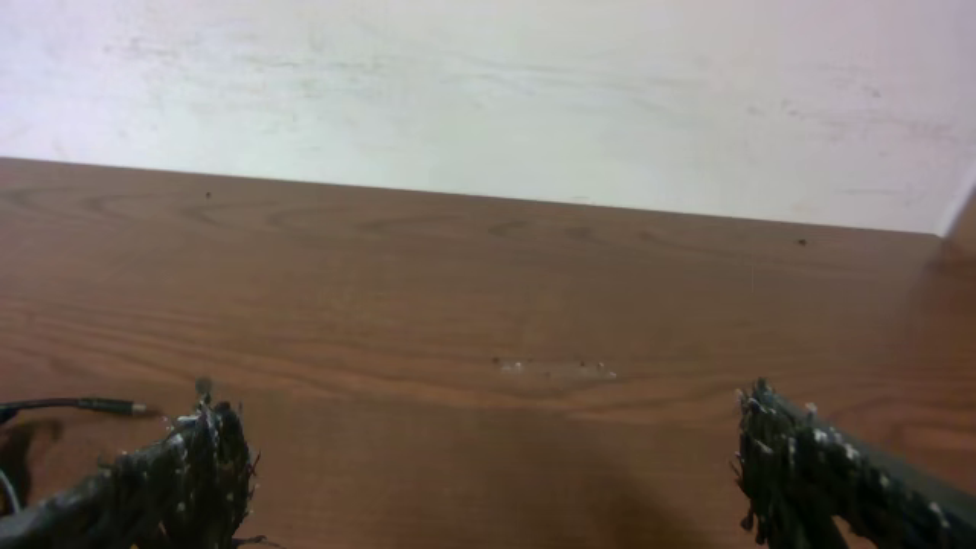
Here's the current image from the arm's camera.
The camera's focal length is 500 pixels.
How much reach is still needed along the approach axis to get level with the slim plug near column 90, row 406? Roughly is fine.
About 6 in
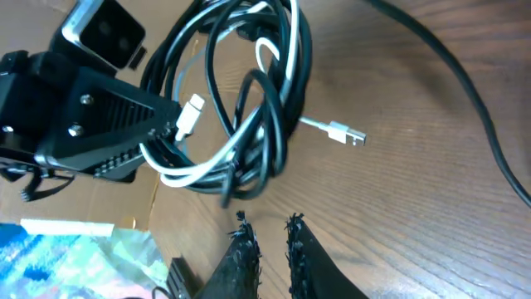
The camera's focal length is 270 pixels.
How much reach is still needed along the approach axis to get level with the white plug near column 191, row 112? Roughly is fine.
About 3 in
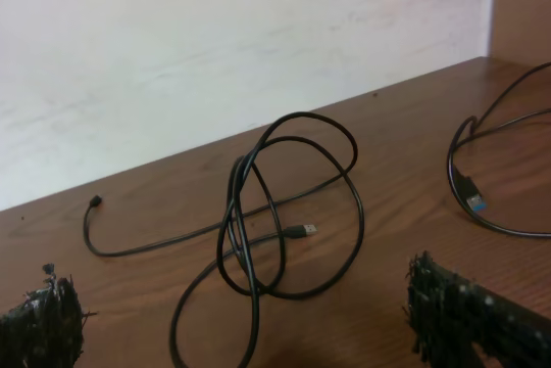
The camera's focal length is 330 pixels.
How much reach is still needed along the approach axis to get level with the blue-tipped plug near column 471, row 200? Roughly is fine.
About 8 in
